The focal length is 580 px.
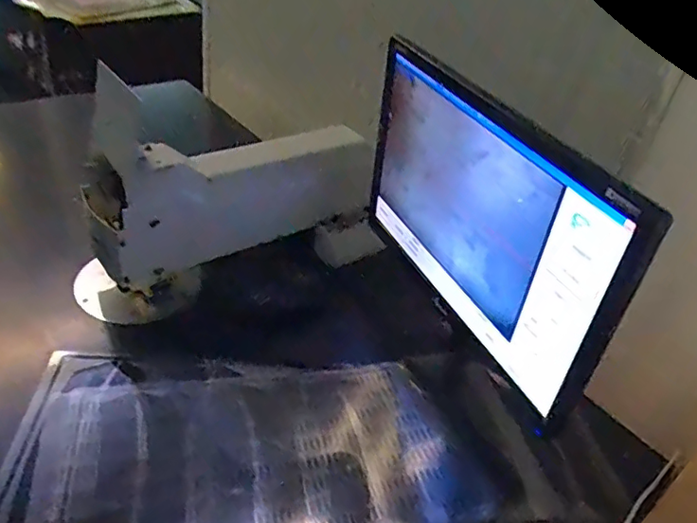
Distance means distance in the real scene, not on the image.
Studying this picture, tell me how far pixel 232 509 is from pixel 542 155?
0.469 meters

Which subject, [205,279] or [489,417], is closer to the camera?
[489,417]

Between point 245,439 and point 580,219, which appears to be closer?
point 580,219

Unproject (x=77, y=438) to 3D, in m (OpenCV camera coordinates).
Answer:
(-0.296, 0.193, 0.629)

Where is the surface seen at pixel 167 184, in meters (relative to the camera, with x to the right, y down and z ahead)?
(-0.242, -0.103, 0.767)

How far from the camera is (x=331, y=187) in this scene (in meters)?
0.947

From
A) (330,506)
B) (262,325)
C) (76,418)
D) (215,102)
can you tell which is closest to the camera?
(330,506)

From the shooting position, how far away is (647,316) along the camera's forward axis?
760mm

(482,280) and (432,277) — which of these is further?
(432,277)

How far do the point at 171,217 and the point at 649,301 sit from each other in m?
0.643

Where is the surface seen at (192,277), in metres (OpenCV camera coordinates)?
(-0.226, 0.023, 0.835)

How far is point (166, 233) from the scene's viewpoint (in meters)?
0.782

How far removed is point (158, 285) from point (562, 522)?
0.593 meters

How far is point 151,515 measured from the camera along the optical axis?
57.7cm

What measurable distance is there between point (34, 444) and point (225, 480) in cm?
20.6

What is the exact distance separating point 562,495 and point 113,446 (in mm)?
491

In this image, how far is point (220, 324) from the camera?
0.860 metres

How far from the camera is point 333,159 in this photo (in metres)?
0.944

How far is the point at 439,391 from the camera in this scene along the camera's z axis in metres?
0.747

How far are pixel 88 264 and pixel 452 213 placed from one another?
1.671 ft

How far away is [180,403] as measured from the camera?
27.43 inches

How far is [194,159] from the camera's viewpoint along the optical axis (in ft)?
2.657

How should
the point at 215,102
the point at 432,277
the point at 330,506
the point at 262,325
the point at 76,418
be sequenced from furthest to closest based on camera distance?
the point at 215,102 > the point at 262,325 > the point at 432,277 > the point at 76,418 > the point at 330,506
